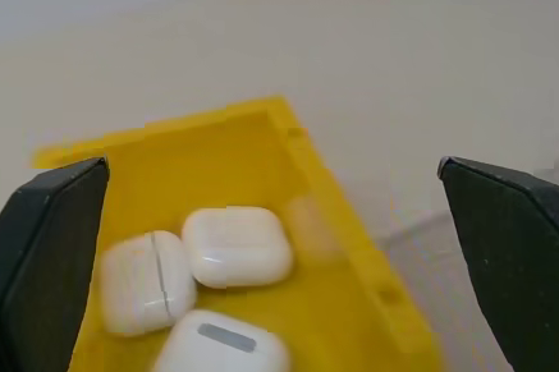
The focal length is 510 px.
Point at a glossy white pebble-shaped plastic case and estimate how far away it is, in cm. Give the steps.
Position in the image: (236, 244)
Endpoints: (186, 249), (288, 244)
Size in the image = sqrt((288 - 186)^2 + (249 - 244)^2) = 102 px
Physical size: about 4.6 cm
Depth = focal length * physical size / size in the image = 510 * 4.6 / 102 = 23.0 cm
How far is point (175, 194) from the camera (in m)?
0.24
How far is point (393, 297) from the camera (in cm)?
14.4
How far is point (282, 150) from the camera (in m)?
0.21
